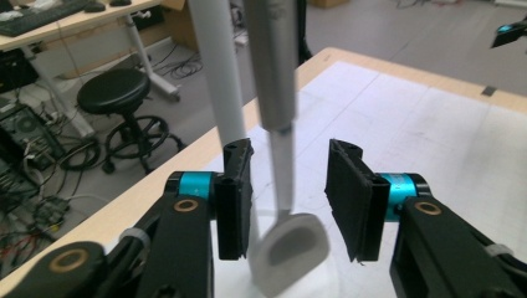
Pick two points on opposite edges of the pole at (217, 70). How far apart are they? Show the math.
True size ≈ 1.8 cm
Edge pixels: (205, 72), (238, 67)
Size in pixels = sqrt((238 - 205)^2 + (72 - 67)^2) = 33 px
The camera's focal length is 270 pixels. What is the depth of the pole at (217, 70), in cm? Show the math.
Depth = focal length * true size / size in pixels = 270 * 1.8 / 33 = 14.7 cm
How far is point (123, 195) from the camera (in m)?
0.500
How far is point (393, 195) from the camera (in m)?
0.078
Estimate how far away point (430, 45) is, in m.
2.174
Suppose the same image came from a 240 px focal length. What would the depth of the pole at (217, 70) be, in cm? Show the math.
Depth = focal length * true size / size in pixels = 240 * 1.8 / 33 = 13.1 cm
